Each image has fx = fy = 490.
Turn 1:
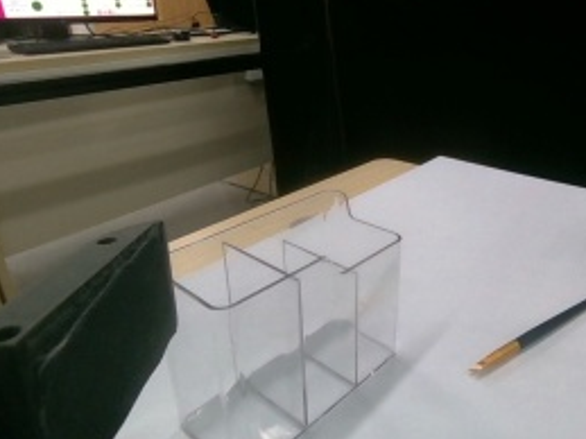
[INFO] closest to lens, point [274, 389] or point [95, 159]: Point [274, 389]
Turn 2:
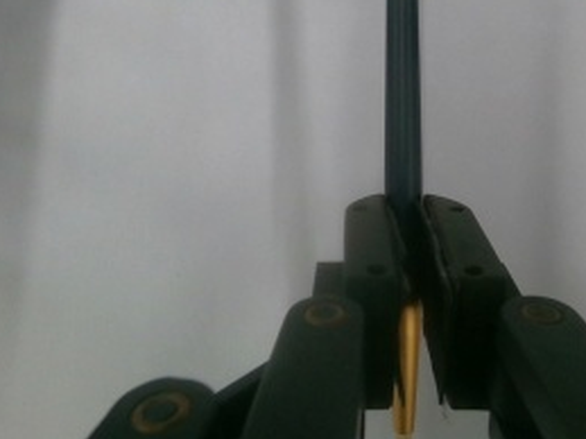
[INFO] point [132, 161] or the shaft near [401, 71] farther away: Point [132, 161]
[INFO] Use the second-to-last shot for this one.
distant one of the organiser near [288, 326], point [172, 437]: Point [172, 437]
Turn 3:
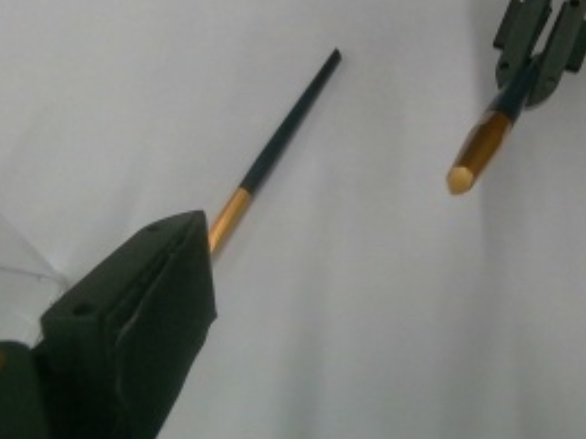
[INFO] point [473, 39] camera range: 0.287 meters
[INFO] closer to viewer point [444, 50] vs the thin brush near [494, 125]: The thin brush near [494, 125]
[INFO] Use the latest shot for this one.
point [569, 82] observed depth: 0.272 meters
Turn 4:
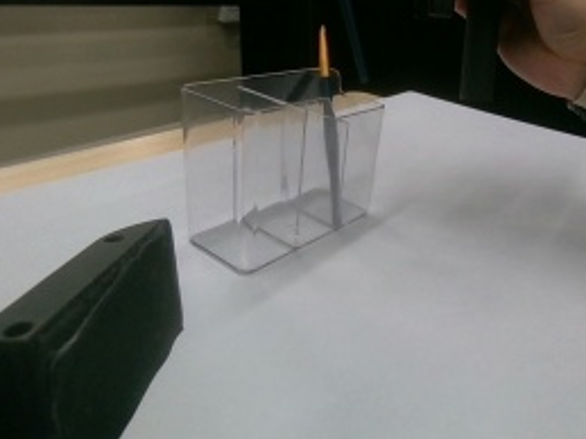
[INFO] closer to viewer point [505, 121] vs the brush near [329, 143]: The brush near [329, 143]
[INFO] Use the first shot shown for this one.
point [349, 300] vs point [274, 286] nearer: Point [274, 286]
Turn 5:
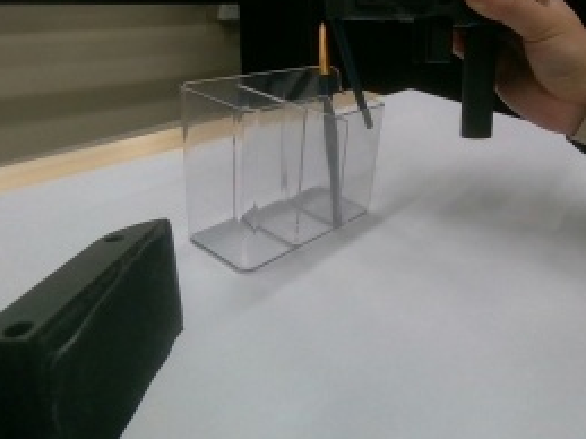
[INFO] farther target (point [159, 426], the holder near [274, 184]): The holder near [274, 184]
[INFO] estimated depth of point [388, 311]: 0.273 meters
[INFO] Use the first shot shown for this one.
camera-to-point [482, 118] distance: 1.297 meters
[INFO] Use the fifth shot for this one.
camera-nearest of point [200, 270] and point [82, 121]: Point [200, 270]
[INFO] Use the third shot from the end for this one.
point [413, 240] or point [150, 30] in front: Point [413, 240]
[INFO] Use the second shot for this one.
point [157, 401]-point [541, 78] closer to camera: Point [157, 401]
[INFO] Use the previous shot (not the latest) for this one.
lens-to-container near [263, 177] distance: 0.275 meters
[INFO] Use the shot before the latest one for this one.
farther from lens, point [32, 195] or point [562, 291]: Point [32, 195]
